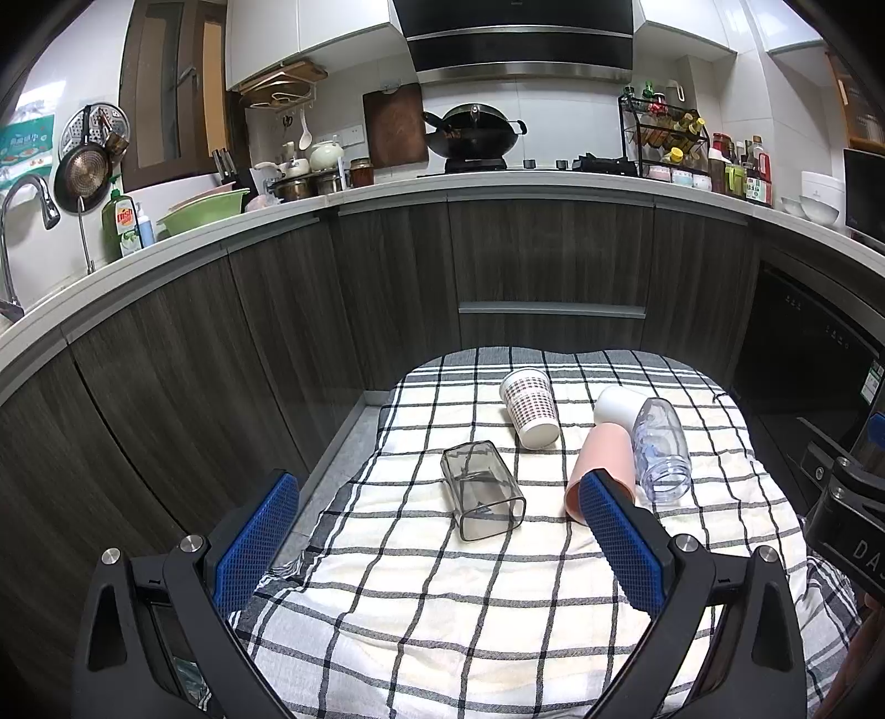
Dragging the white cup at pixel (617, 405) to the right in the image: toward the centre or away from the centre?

Away from the centre.

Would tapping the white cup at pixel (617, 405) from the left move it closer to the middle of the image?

No.

